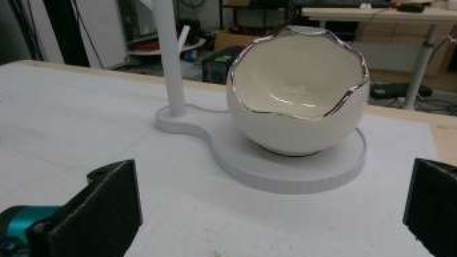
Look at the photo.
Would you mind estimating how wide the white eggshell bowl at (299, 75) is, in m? 0.124 metres.
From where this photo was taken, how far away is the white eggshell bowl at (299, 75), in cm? 32.3 centimetres.
